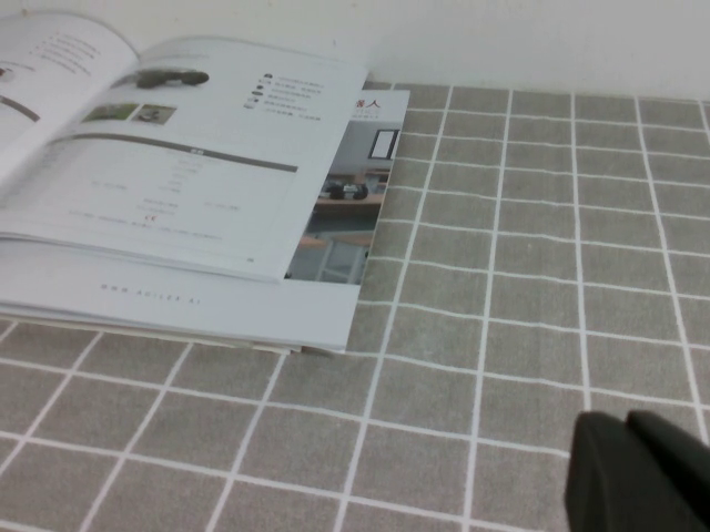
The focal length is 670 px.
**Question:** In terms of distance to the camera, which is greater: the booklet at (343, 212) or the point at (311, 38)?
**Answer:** the point at (311, 38)

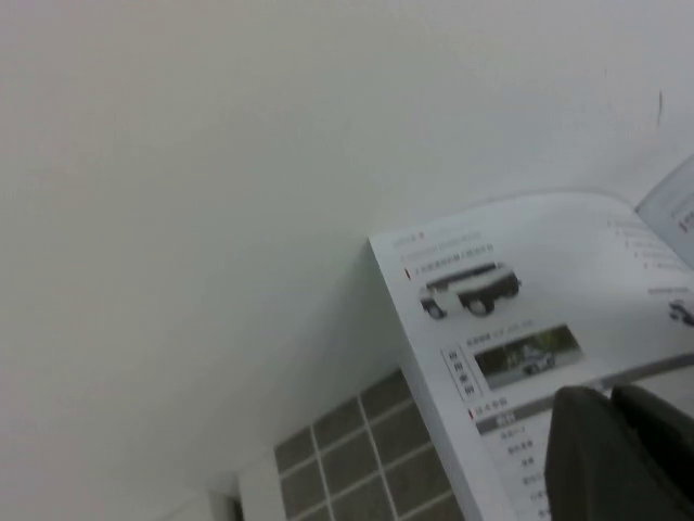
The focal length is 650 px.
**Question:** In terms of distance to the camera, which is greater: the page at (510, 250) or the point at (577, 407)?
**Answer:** the page at (510, 250)

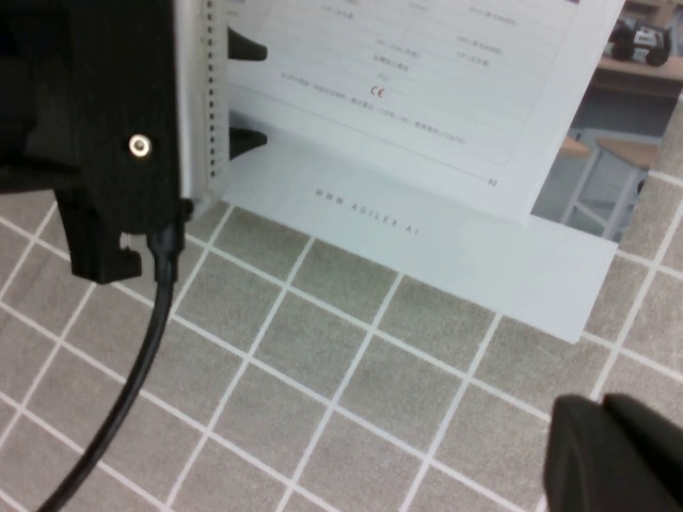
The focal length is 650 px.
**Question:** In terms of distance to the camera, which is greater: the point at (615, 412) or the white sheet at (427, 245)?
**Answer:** the white sheet at (427, 245)

